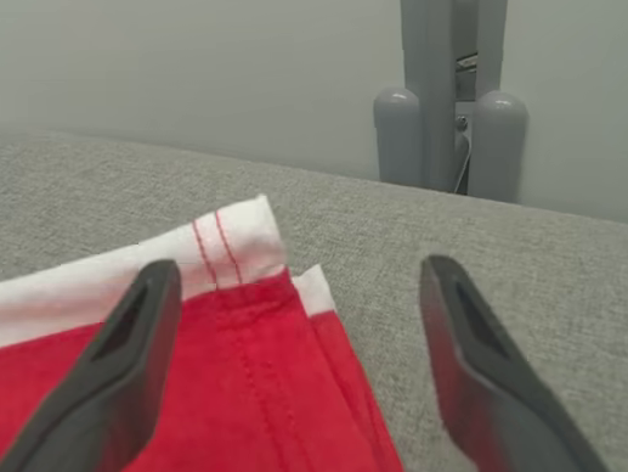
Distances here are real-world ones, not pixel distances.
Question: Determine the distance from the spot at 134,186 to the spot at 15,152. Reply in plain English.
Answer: About 8.2 cm apart.

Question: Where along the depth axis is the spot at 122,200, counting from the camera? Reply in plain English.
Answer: It's about 23.2 cm away.

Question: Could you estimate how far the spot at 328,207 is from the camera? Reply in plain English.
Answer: Roughly 21.2 cm.

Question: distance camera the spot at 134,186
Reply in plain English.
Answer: Estimated at 23.9 cm.

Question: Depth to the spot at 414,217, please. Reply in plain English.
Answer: The spot at 414,217 sits about 20.1 cm away.

